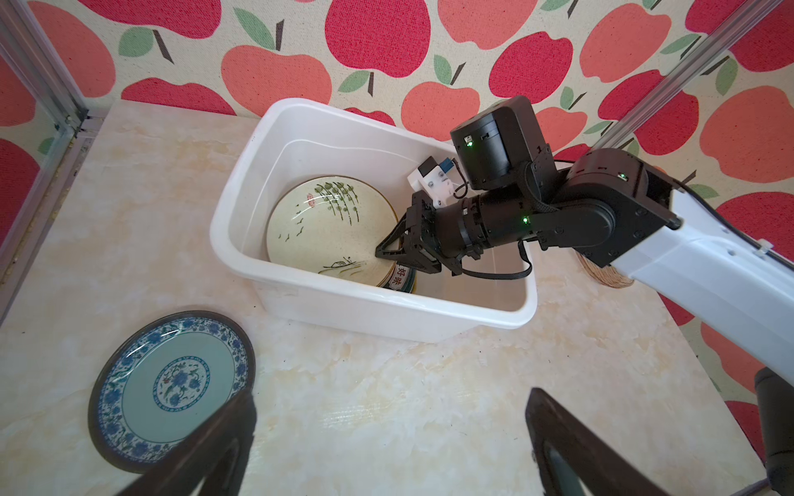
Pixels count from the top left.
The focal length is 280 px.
What left-right shift would put the TCP in line with the blue-patterned plate at column 172, row 382? [meters]
=> 0.247 m left
Is the cream leaf-painted plate at column 327, row 227 left or right of the gripper, and by how much? [meters]
=> 0.089 m left
From the camera, how far is the blue-patterned plate at column 172, row 382? [meters]
=> 0.317 m
Depth to the cream leaf-painted plate at column 327, row 227, please. [meters]
=> 0.406 m
